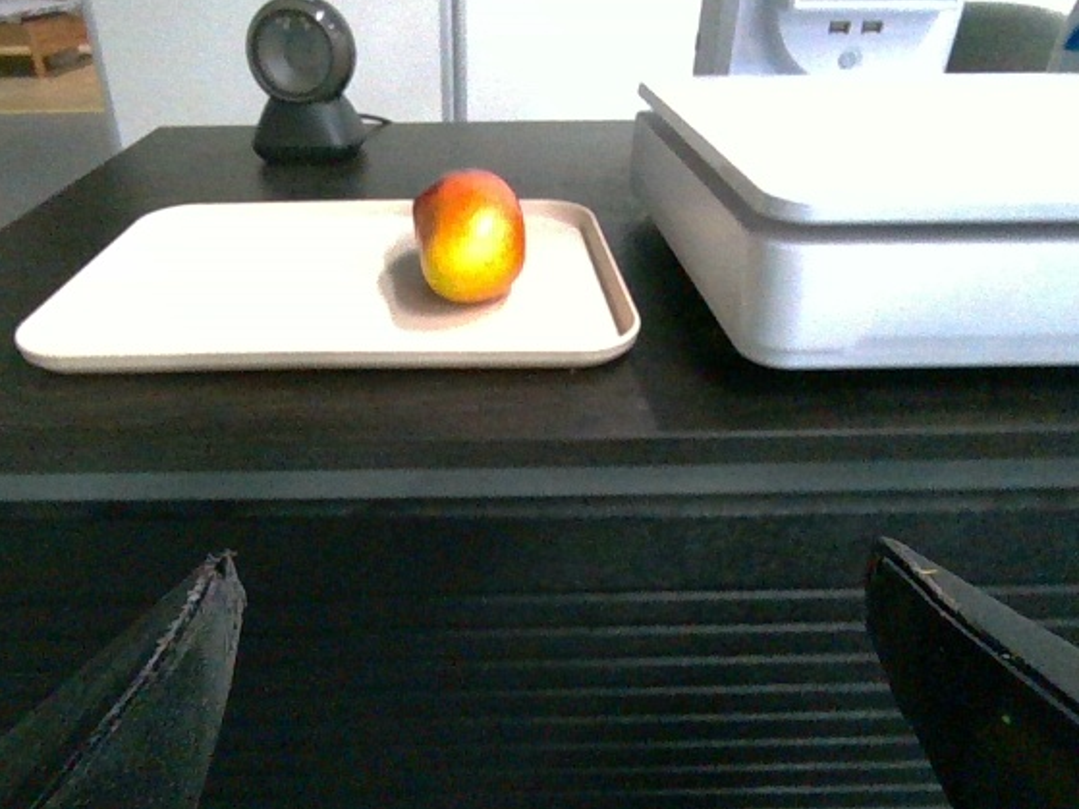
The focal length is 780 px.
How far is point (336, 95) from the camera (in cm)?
68.3
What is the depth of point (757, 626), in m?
0.357
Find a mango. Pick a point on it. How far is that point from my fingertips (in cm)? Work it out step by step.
Where the fingertips would meet: pixel (546, 567), depth ≈ 10.0 cm
Mango: pixel (471, 232), depth ≈ 39.3 cm
Forward = object depth − fingertip depth = 39.3 − 10.0 = 29.3 cm
Right of the fingertips ≈ -1.2 cm
Down from the fingertips ≈ -10.3 cm
Straight-line distance = √(forward² + right² + down²) = √(29.3² + (-1.2)² + (-10.3)²) = 31.1 cm
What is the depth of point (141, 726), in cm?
7.6
